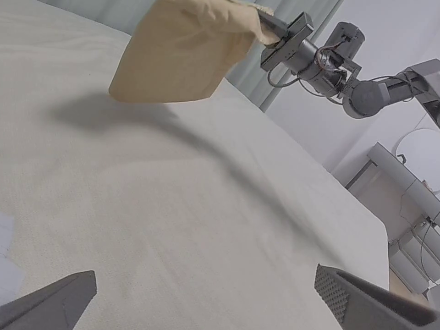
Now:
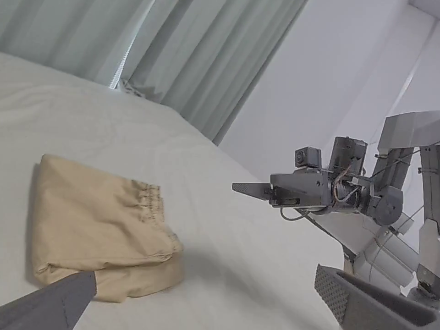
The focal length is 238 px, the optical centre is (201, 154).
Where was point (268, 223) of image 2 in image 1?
[323, 190]
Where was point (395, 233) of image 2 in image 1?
[432, 224]
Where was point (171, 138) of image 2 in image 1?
[224, 99]
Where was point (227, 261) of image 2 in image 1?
[291, 216]
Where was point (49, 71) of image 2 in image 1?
[101, 26]
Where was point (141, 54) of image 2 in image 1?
hidden
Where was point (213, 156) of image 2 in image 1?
[263, 121]
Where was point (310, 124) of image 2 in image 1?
hidden
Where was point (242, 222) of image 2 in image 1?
[299, 184]
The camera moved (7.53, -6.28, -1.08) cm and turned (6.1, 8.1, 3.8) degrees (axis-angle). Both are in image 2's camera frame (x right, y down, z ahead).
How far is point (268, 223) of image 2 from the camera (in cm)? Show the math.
Match in image 1: (323, 190)
Lens distortion: too large to triangulate
Depth by eye ≈ 79.6 cm
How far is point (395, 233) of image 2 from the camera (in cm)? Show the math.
Match in image 1: (432, 224)
Lens distortion: too large to triangulate
Depth by eye ≈ 177.8 cm
